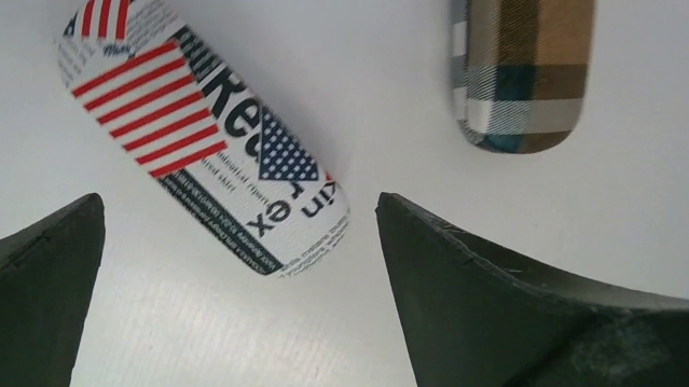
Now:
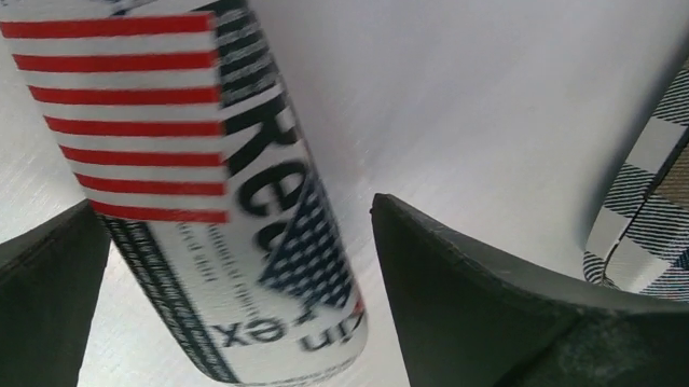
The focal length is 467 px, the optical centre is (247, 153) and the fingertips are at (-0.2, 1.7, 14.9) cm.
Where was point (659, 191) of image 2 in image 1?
[470, 63]
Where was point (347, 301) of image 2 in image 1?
[318, 175]
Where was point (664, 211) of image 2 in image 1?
[476, 73]
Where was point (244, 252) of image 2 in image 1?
[243, 161]
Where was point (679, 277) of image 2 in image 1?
[501, 108]
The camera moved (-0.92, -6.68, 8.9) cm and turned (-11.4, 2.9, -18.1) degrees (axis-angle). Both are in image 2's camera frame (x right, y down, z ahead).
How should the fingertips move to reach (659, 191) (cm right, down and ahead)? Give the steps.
Match in image 1: (470, 63)
Lens distortion: small
Without the rotation = (470, 63) rotated by (11.4, -2.9, 18.1) degrees = (483, 40)
Shift in x = 483 - 659 = -176 px
Pixels from centre = 483 - 247 = 236 px
Depth = (focal length * move right - pixels from centre * move ahead) / shift = (467 * (-0.92) - 236 * 8.9) / (-176) = (-429.64 - 2100.4) / (-176) = -2530.04 / (-176) = 14.4 cm
Right of the camera ~ 12.9 cm
Down from the camera ~ 1.2 cm
From the fingertips = (right, down, depth) - fingertips = (12.9, 1.2, 14.4) - (-0.2, 1.7, 14.9) = (13.1, -0.5, -0.5) cm
Would closing now pinch that exact spot? no
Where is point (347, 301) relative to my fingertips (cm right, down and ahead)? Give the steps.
Match in image 1: (318, 175)
Lens distortion: small
Without the rotation = (318, 175) rotated by (11.4, -2.9, 18.1) degrees = (299, 101)
Shift in y = 101 - 301 = -200 px
Pixels from centre = 101 - 153 = -52 px
Depth = (focal length * move down - pixels from centre * move ahead) / shift = (467 * (-6.68) - (-52) * 8.9) / (-200) = (-3119.56 - (-462.8)) / (-200) = -2656.76 / (-200) = 13.3 cm
Right of the camera = (x - centre x) * depth / focal length = (347 - 247) * 13.3 / 467 = 2.8 cm
Down from the camera = (y - centre y) * depth / focal length = (301 - 153) * 13.3 / 467 = 4.2 cm
From the fingertips = (right, down, depth) - fingertips = (2.8, 4.2, 13.3) - (-0.2, 1.7, 14.9) = (3.0, 2.5, -1.6) cm
Would closing now pinch that exact spot? maybe
